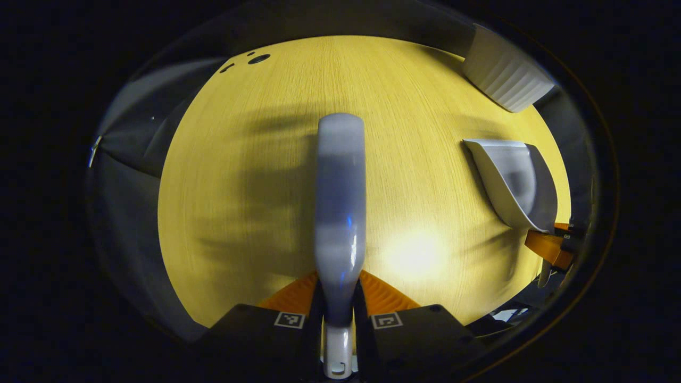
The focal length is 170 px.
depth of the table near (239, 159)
171 millimetres.
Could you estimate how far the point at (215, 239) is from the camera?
That's 162 millimetres.
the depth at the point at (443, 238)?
About 160 millimetres.
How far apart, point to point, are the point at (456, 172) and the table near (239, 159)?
262 millimetres or so.
